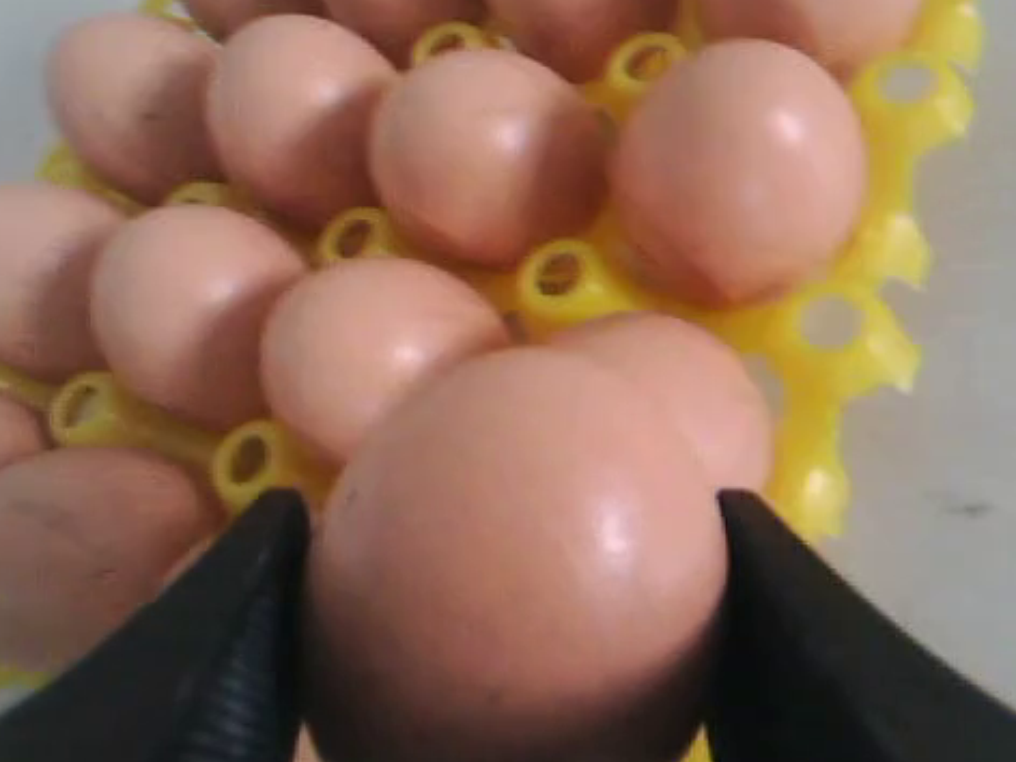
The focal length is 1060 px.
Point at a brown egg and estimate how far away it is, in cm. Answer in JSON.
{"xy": [519, 562], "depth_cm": 8.9}
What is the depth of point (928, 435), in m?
0.203
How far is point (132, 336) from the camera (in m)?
0.203
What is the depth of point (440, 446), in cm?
9.5
